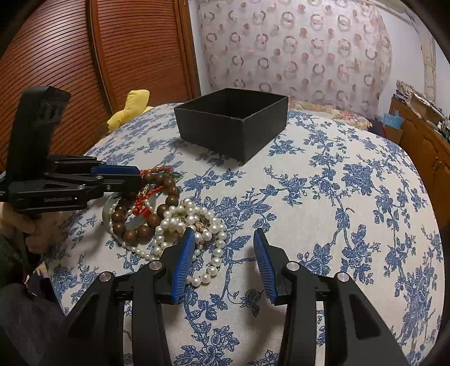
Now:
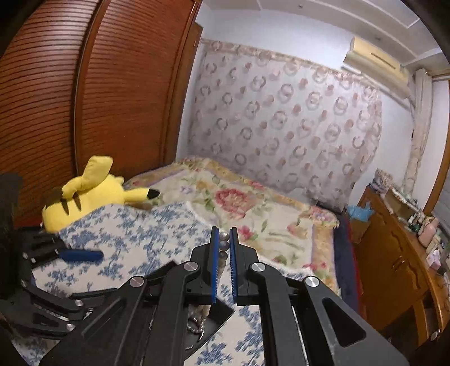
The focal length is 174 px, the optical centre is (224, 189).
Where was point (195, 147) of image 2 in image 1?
[218, 88]
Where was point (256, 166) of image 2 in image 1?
[282, 91]
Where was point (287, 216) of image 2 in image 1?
[321, 118]
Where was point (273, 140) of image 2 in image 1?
[290, 63]
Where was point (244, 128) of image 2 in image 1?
[260, 59]
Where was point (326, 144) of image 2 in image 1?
[342, 59]
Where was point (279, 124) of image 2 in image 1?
[291, 48]
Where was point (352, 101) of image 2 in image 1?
[354, 17]
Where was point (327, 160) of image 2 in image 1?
[347, 74]
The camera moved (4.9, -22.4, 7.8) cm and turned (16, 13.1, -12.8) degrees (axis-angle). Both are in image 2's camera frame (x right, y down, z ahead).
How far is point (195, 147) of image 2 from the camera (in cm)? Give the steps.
In image 1: (218, 88)
Lens distortion: too large to triangulate
Estimated depth ≈ 226.0 cm
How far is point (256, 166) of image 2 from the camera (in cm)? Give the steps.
In image 1: (282, 91)
Lens distortion: too large to triangulate
Estimated depth ≈ 204.9 cm
